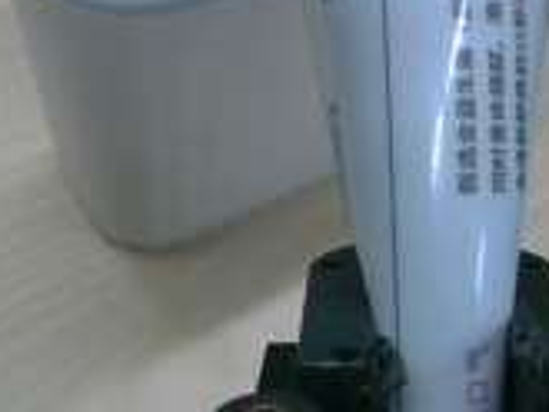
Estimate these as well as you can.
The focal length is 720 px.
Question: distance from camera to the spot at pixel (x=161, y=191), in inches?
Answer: 9.4

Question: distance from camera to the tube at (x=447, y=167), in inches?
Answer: 3.2

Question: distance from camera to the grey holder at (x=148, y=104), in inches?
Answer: 8.1

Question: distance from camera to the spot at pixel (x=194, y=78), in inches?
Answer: 7.9

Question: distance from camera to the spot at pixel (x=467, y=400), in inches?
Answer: 3.3

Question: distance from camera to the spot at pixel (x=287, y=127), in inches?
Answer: 9.8

